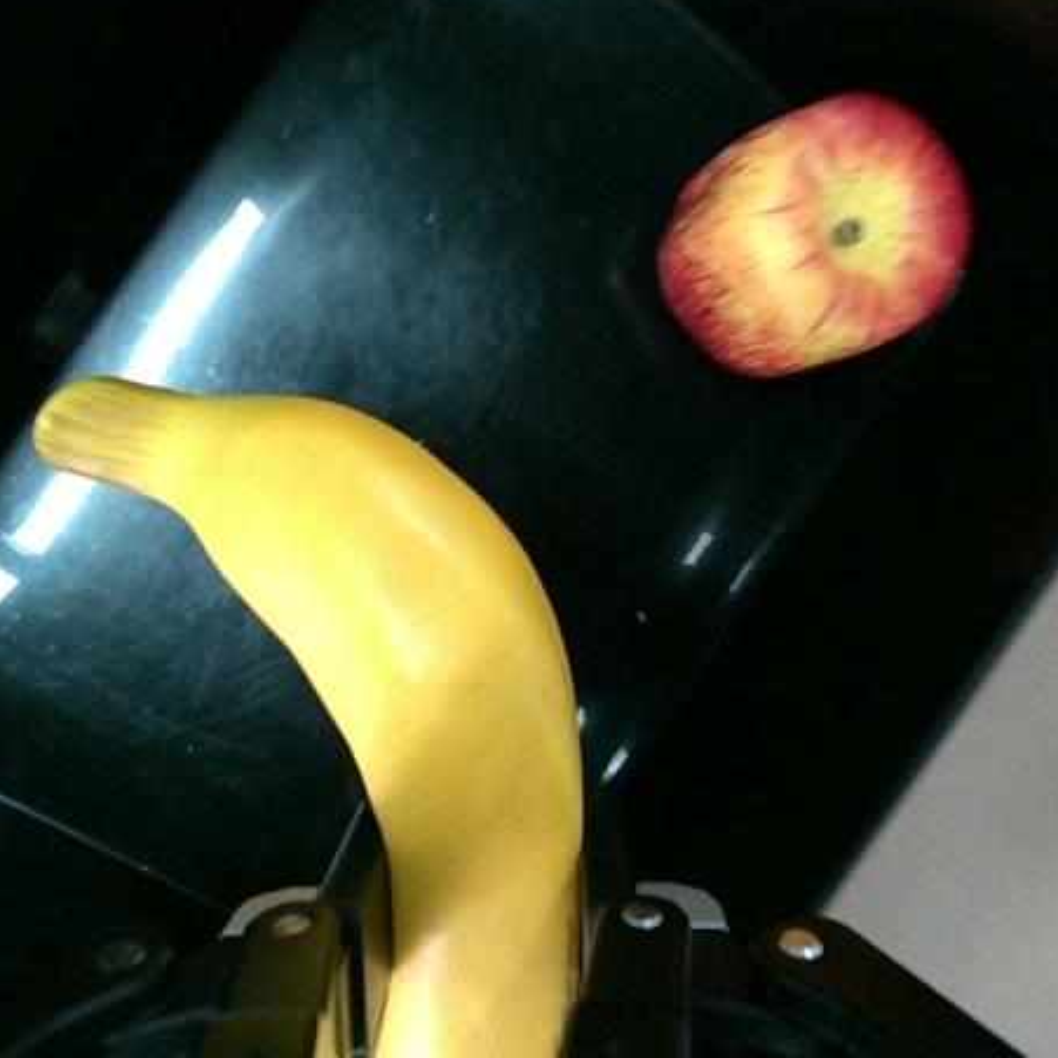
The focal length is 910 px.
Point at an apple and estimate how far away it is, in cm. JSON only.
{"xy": [815, 242], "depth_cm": 21.2}
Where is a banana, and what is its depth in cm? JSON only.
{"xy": [404, 599], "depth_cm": 13.7}
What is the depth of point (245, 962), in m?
0.108
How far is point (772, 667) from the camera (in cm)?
25.7
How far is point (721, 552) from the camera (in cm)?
28.7
